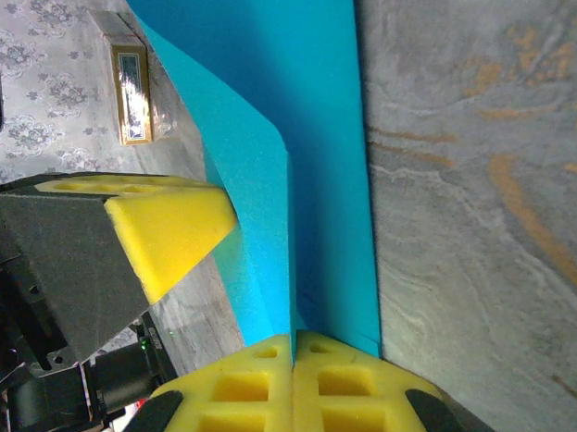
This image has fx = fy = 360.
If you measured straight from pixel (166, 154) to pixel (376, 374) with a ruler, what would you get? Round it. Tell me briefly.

Somewhere around 0.17 m.

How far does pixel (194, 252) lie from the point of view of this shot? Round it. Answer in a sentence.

The depth is 0.12 m.

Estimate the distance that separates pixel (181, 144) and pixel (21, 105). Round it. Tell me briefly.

Looks like 0.50 m.

